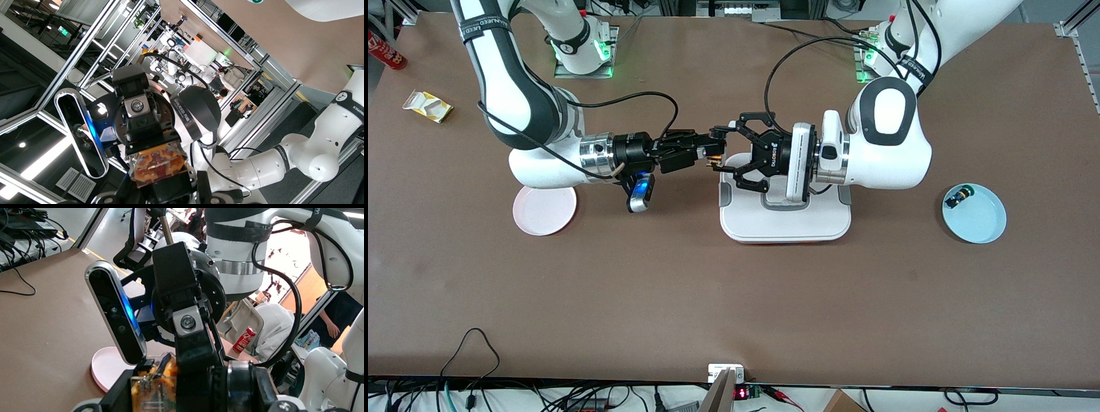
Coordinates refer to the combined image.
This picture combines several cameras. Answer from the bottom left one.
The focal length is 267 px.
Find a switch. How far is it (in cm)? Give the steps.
Pixel: (155, 406)
Edges: (131, 395), (175, 395)
Apparent span = 175 − 131 = 44 px
True span ≈ 2.2 cm
Distance from the camera = focal length × true span / apparent span = 267 × 2.2 / 44 = 13.4 cm
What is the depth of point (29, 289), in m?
0.849
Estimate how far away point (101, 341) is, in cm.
85.6
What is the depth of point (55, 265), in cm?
106.6
